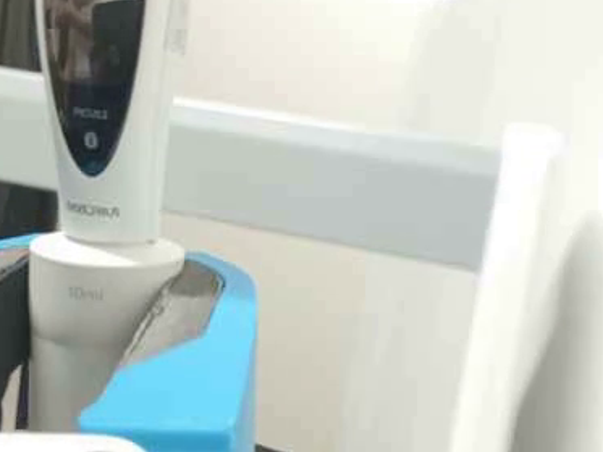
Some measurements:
Tell me which of the point at 25,5 and the point at 455,231 is more distant from the lens. Answer in a sentence. Answer: Of the point at 25,5 and the point at 455,231, the more distant from the viewpoint is the point at 25,5.
Tell me which of the point at 440,105 and the point at 86,351 is more distant from the lens. Answer in a sentence. Answer: Of the point at 440,105 and the point at 86,351, the more distant from the viewpoint is the point at 440,105.
How far does the camera sit from the point at 282,301 in inches? Answer in a sentence. Answer: Relative to the camera, the point at 282,301 sits at a depth of 43.5 inches.
What distance is the point at 272,39 from the camera at in inches? Answer in a sentence. Answer: The camera sees the point at 272,39 at a depth of 41.5 inches.
Distance of the point at 257,44 from camera < 80 inches? Answer: yep
